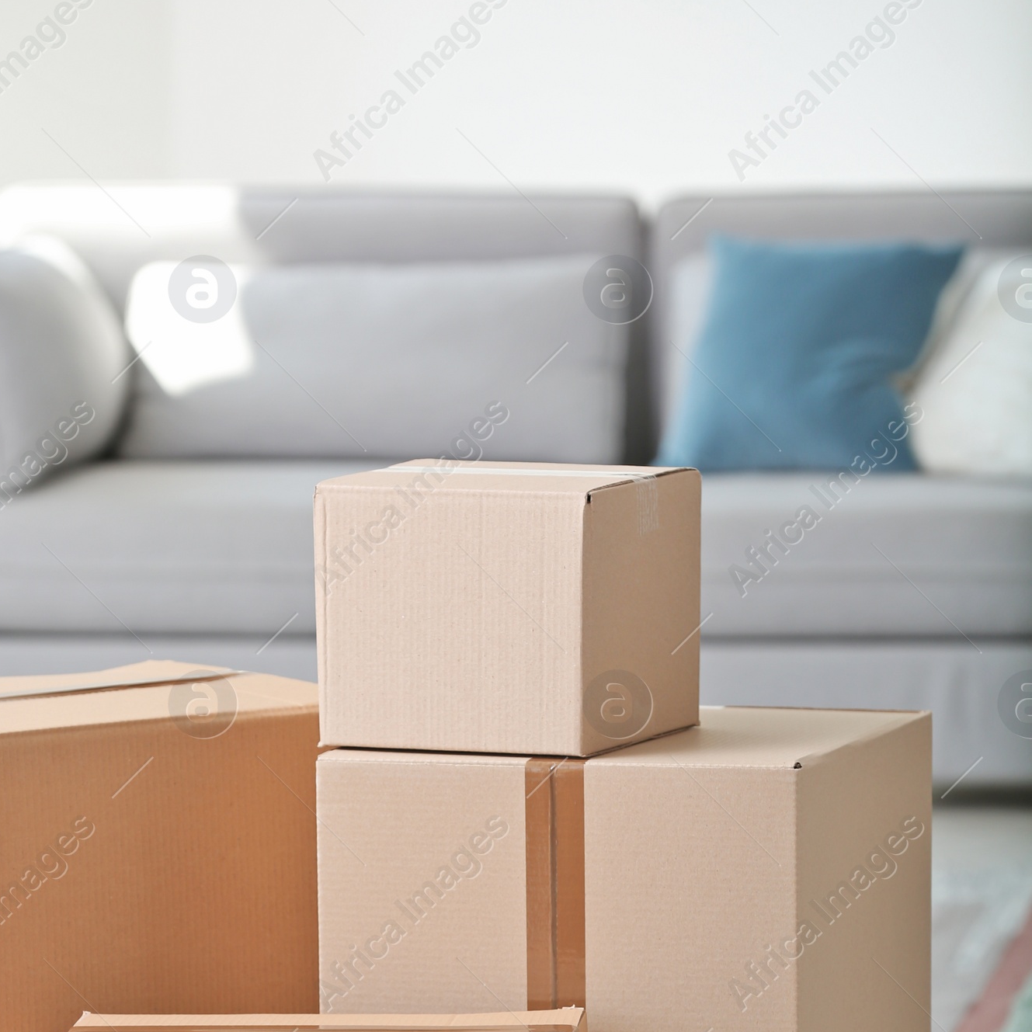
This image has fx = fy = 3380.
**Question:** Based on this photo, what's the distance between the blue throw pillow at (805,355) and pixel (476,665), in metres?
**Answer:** 2.176 metres

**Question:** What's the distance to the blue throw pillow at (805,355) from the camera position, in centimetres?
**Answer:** 446.9 centimetres

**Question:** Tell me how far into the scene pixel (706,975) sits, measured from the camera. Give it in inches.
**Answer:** 94.6 inches

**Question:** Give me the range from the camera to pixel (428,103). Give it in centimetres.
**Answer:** 535.3 centimetres

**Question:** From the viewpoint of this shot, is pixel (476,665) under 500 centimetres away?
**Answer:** yes

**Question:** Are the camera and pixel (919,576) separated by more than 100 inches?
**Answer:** yes

